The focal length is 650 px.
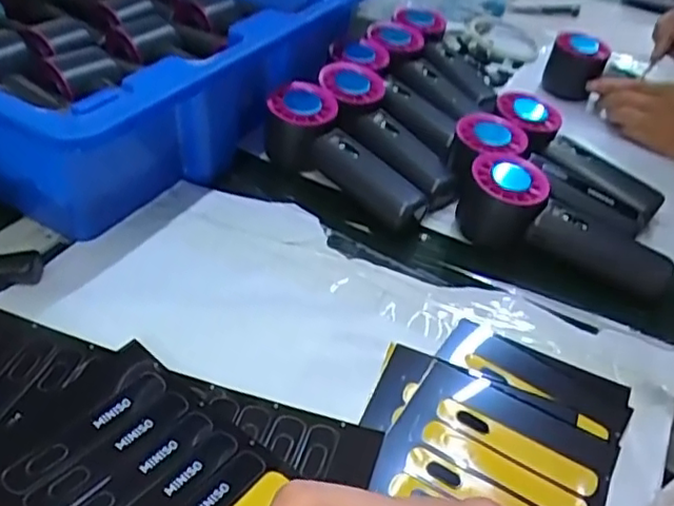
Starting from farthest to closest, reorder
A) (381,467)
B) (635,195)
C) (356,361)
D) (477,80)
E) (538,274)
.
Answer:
(477,80), (635,195), (538,274), (356,361), (381,467)

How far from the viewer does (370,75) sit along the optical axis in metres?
0.573

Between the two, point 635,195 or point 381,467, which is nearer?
point 381,467

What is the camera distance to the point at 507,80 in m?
0.736

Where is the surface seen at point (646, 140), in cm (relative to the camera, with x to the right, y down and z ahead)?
(30.8, -11.2, 64.7)

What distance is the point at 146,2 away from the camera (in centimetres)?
67.0

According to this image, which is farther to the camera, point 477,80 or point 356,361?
point 477,80

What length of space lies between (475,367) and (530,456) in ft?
0.215

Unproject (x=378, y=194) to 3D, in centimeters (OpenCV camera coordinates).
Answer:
(3.2, -4.4, 49.5)

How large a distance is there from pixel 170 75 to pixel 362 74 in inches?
8.12

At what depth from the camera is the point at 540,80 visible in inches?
27.45

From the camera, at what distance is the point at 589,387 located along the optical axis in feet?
1.318

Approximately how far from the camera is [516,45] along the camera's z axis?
786 mm

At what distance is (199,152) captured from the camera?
1.652 ft

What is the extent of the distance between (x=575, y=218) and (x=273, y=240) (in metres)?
0.222

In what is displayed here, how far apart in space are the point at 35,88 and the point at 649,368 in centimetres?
51.8

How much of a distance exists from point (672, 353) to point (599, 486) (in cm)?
13.3

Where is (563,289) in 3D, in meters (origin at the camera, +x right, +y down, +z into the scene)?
(0.164, 0.026, 0.469)

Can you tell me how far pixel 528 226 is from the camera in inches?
18.52

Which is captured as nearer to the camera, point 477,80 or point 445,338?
point 445,338

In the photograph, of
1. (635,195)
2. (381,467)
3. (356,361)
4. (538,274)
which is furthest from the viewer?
(635,195)

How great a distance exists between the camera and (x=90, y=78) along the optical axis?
0.534 metres

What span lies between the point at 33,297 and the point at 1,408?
86mm
